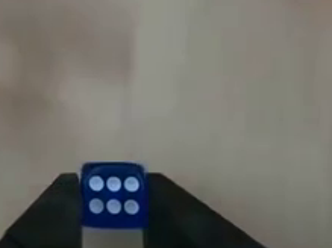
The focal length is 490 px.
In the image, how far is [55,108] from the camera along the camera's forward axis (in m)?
0.133

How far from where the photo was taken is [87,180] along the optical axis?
10.0 centimetres

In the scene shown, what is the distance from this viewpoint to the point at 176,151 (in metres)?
0.131

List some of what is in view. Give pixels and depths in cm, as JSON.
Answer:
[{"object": "tiny blue die", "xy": [113, 194], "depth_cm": 10.0}]

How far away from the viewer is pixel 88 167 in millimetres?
103

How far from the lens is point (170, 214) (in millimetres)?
87

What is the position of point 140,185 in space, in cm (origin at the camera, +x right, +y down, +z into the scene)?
(-0.6, 1.2, 10.0)

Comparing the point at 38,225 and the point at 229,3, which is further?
the point at 229,3

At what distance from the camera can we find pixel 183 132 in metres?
0.133

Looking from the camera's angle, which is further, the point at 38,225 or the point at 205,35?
the point at 205,35

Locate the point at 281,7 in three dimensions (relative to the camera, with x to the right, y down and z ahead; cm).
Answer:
(3.0, -3.2, 14.1)

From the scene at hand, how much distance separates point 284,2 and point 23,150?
81mm

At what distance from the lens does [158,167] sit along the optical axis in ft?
0.428

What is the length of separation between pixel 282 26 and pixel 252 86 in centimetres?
1.9

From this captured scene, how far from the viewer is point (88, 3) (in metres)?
0.140

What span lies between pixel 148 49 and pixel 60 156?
38 mm
